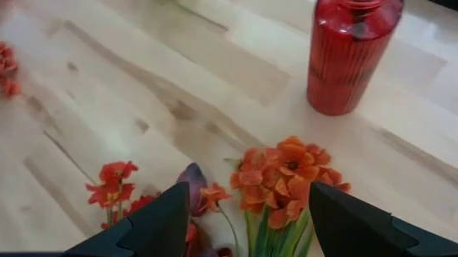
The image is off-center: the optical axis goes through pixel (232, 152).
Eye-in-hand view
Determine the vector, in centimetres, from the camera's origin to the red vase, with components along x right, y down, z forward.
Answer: [7.3, -7.3, 15.9]
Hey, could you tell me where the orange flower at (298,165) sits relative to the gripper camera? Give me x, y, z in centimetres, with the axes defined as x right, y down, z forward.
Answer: [5.1, 1.2, 20.4]
